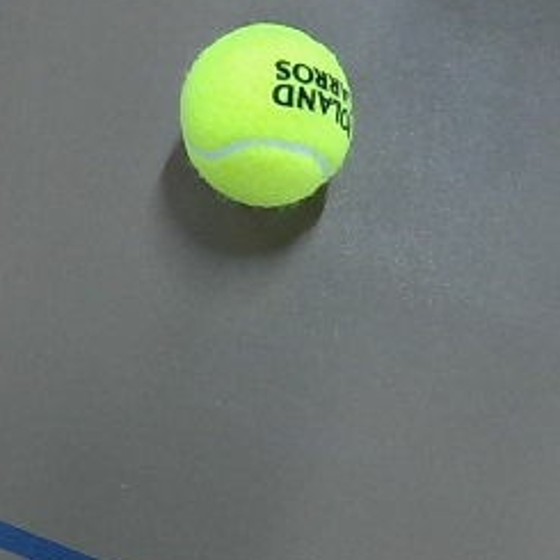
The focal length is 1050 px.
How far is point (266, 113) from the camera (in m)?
0.384
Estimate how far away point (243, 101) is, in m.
0.385
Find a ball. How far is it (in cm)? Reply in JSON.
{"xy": [264, 94], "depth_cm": 38.3}
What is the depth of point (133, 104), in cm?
44.9
